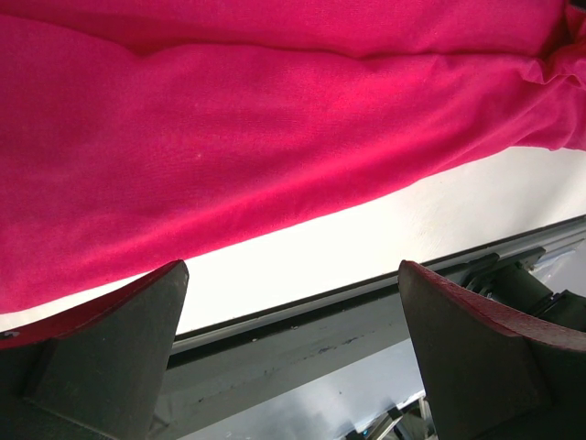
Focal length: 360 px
(1) fingertips to the magenta cloth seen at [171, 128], forward component along the gripper's pointing direction only?
Solution: roughly 0.040 meters
(2) Is the pointing axis of your fingers within 0.03 meters of the magenta cloth? Write 1 for yes and 0 for no.
Solution: 0
